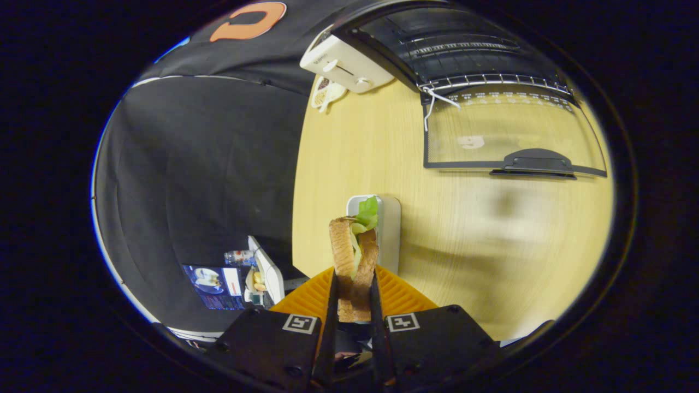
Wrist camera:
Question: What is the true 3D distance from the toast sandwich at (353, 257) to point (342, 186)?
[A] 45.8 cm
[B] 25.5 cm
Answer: B

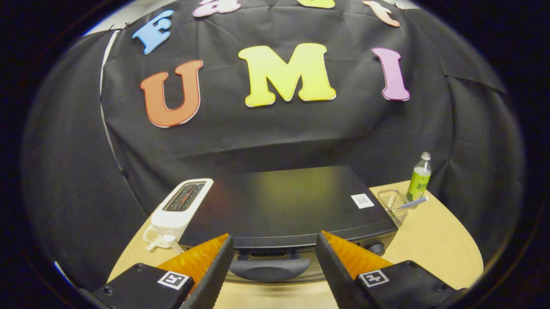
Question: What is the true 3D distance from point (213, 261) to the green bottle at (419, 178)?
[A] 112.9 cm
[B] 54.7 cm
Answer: B

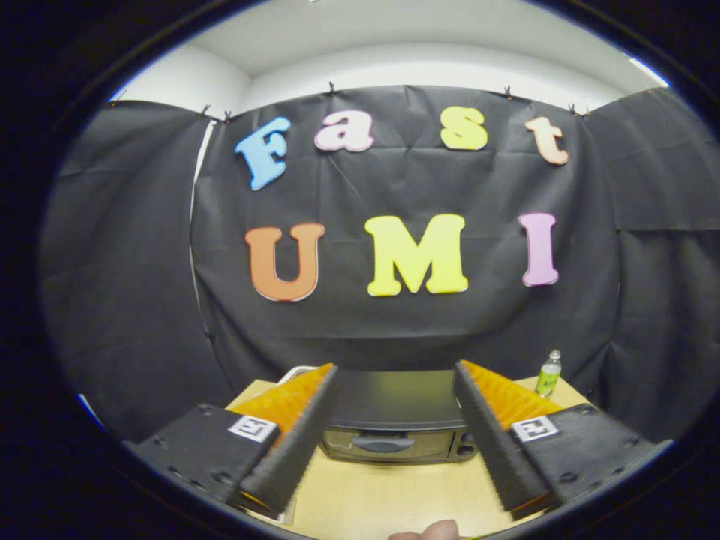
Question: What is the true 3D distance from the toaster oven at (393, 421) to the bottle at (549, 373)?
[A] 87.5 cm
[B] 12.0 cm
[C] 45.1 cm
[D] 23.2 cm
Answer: C

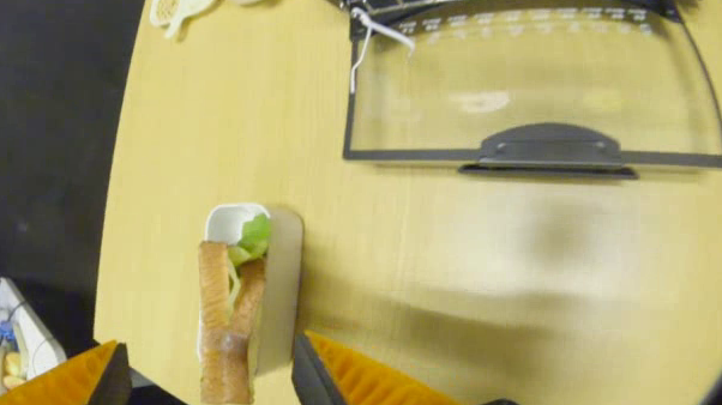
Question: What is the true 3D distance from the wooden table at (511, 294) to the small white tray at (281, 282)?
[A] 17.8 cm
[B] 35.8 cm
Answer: A

